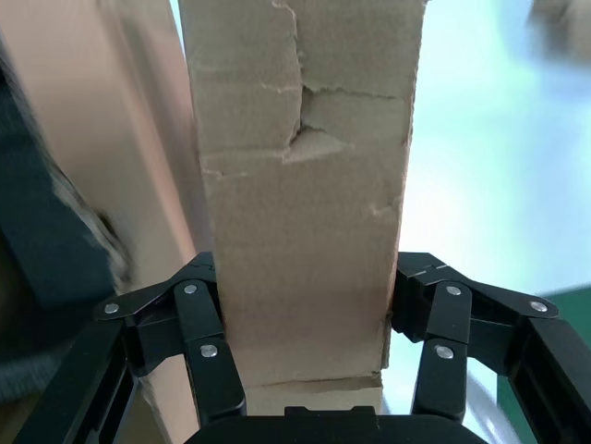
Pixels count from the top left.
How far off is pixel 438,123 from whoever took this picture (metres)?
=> 0.449 metres
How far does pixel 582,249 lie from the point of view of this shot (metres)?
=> 0.510 metres
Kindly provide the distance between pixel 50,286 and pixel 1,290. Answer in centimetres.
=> 6.6 centimetres
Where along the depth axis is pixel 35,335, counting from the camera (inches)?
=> 18.7 inches
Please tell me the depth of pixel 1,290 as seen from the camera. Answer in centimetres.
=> 49.4 centimetres
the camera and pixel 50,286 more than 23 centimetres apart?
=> Yes
